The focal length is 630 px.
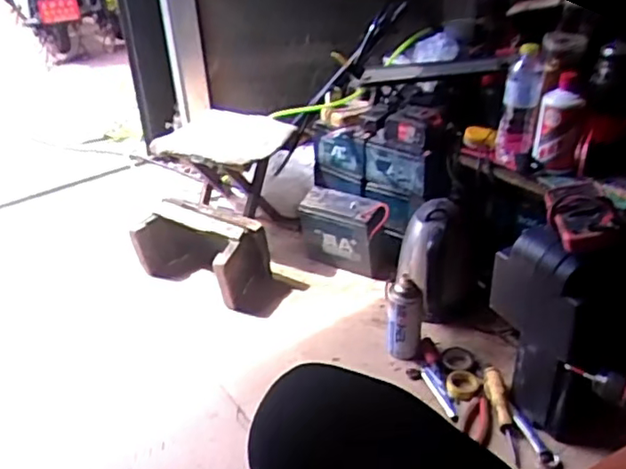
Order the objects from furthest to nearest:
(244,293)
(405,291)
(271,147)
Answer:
1. (271,147)
2. (244,293)
3. (405,291)

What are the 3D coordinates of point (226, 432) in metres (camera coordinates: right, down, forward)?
(-0.151, 0.345, 1.105)

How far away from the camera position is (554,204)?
0.90m

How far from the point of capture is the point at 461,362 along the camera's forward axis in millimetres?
1214

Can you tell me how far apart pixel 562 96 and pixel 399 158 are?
0.37 metres

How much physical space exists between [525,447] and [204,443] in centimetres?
53.9

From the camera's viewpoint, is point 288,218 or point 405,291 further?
point 288,218

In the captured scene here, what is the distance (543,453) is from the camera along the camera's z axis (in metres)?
1.03

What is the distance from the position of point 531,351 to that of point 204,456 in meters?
0.57

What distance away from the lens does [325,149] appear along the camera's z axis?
1.52 meters

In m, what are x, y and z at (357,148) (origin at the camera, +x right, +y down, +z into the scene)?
(0.105, -0.201, 1.481)

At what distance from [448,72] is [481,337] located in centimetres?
61.5

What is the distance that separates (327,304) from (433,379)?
32.3 cm

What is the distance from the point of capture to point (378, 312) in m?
1.37

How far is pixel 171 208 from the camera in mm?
1430

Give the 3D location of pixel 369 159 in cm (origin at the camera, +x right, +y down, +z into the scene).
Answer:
(13.1, -17.5, 147.2)

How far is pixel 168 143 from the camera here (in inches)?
57.71

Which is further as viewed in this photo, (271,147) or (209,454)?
(271,147)

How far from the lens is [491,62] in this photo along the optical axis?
1470 millimetres

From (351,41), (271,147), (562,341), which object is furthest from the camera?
(351,41)

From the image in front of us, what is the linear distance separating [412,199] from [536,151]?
277 mm

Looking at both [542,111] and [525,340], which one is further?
[542,111]

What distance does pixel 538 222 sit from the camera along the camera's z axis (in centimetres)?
133.4
